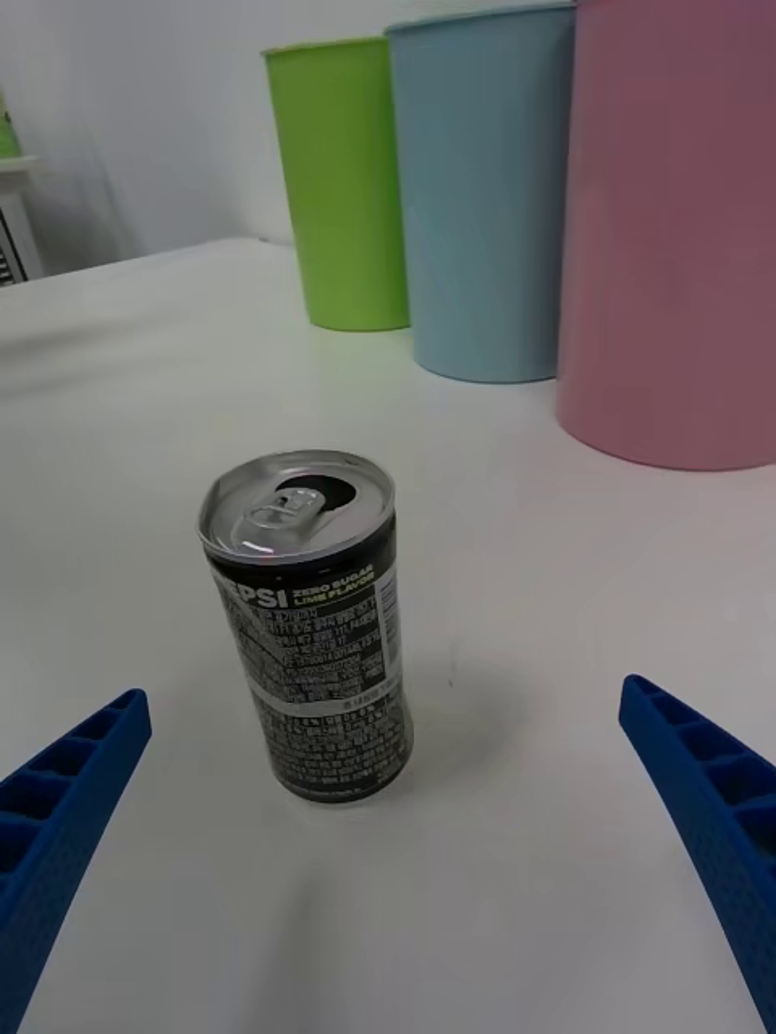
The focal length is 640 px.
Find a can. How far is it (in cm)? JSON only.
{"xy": [306, 572], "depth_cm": 15.0}
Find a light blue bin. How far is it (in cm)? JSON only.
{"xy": [484, 126], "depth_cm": 37.8}
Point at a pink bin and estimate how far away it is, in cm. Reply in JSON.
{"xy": [670, 320], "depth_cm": 31.7}
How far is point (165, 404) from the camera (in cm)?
49.0
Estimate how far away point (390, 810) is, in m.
0.203
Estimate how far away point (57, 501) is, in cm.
38.0
